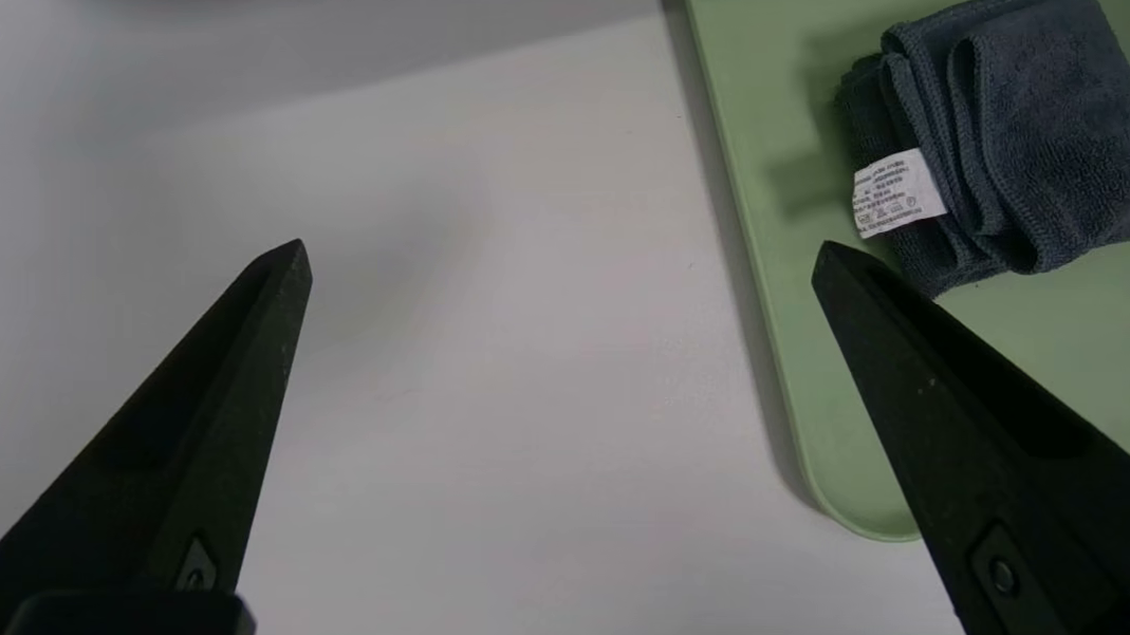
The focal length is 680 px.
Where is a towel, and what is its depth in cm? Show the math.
Position in the image: (1020, 126)
Edge pixels: (949, 8), (1038, 272)
Apparent size = √((1038 - 949)² + (272 - 8)²) = 279 px
Physical size ≈ 9.7 cm
Distance from the camera = focal length × physical size / apparent size = 680 × 9.7 / 279 = 23.6 cm
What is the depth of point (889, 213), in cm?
23.9
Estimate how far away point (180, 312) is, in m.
0.28
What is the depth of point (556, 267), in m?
0.28
